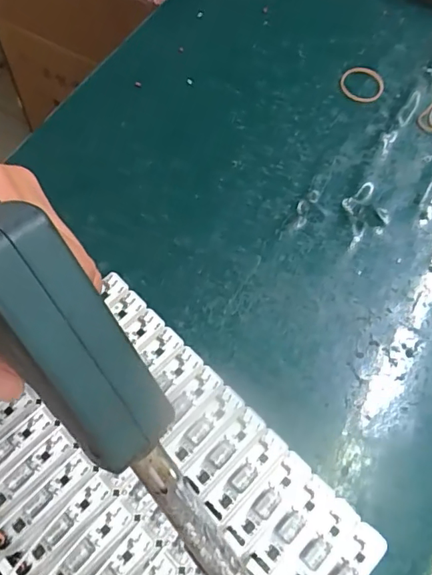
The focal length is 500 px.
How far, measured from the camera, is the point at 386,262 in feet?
0.988

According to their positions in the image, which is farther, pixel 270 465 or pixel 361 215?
pixel 361 215

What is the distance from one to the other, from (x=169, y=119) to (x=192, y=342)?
0.160 m

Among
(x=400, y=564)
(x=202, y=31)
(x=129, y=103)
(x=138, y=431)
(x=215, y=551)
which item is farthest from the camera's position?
(x=202, y=31)

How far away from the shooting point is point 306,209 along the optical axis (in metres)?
0.313

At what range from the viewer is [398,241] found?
307 millimetres

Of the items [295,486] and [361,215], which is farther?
[361,215]

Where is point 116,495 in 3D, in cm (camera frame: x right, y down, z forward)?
(-4.8, 9.9, 23.7)

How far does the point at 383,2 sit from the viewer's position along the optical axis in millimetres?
400

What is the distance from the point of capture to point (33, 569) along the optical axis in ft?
0.722

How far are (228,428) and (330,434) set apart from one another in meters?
0.052

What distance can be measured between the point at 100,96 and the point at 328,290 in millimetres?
198

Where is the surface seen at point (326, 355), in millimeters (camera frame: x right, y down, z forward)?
(60, 37, 275)

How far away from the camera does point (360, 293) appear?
291mm

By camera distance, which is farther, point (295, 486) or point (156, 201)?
point (156, 201)

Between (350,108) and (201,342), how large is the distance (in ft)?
0.668

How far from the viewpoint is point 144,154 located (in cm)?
31.9

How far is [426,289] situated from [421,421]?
7.8 centimetres

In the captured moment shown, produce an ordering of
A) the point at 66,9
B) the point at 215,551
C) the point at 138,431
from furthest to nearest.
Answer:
1. the point at 66,9
2. the point at 215,551
3. the point at 138,431

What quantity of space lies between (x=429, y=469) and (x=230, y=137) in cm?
22.8

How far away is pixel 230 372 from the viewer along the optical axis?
0.265 m

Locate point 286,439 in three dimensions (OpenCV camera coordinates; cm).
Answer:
(3.5, 7.6, 25.2)

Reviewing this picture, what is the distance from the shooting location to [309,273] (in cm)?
29.3
